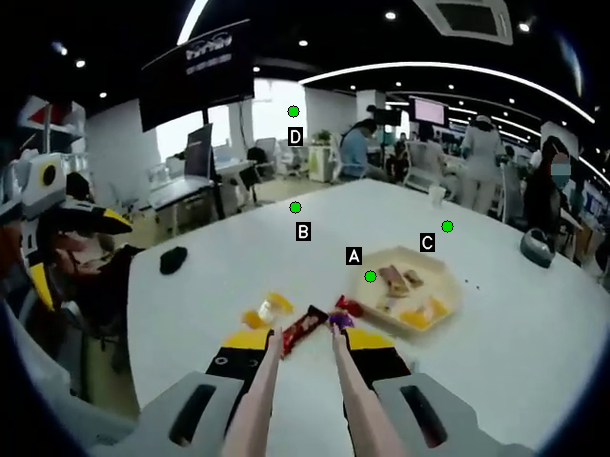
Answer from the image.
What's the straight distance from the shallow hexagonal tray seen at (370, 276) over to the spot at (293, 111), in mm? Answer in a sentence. In the real scene, the shallow hexagonal tray seen at (370, 276) and the spot at (293, 111) are separated by 5612 mm, point to point.
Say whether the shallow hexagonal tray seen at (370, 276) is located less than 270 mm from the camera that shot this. no
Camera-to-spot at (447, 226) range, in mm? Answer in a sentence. Along the camera's viewing axis, the spot at (447, 226) is 557 mm out.
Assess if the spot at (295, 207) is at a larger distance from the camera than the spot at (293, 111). no
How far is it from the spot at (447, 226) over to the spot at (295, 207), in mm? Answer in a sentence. The straight-line distance between the spot at (447, 226) and the spot at (295, 207) is 547 mm.
